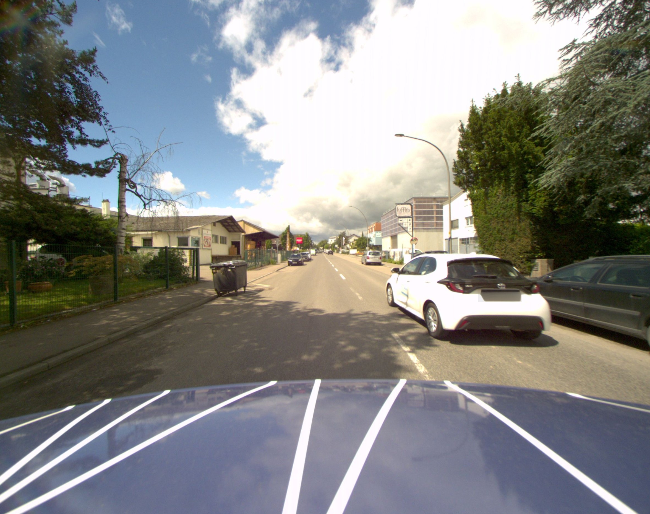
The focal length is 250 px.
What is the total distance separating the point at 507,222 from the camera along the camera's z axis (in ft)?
36.4

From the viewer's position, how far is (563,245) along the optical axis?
1022 centimetres

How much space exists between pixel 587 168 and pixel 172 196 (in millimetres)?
14903

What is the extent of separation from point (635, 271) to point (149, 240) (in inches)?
1317

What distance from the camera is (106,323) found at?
5.78m

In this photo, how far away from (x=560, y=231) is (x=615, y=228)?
6.88 feet

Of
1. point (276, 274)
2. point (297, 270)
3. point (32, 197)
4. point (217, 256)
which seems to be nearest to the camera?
point (32, 197)

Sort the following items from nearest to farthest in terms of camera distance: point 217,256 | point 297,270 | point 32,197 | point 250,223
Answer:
point 32,197 → point 297,270 → point 217,256 → point 250,223

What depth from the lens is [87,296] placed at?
27.5 ft

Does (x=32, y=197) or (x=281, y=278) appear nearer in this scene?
(x=32, y=197)

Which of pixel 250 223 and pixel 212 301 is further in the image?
pixel 250 223

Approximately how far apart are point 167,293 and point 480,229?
14796mm

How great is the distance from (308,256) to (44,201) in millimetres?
32160

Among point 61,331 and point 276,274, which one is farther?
point 276,274

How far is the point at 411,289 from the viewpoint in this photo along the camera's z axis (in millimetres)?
5337

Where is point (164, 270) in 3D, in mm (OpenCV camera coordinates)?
(-6314, 523, 9666)

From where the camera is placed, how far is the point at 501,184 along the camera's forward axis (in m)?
11.1

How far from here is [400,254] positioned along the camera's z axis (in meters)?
28.4

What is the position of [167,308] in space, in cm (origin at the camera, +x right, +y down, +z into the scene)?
(-479, 155, 749)

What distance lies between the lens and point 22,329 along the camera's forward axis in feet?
16.7

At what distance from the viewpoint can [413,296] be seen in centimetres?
500

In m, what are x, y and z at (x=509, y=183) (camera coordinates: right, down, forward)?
(7.70, -3.09, 10.74)

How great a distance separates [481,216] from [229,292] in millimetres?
12361
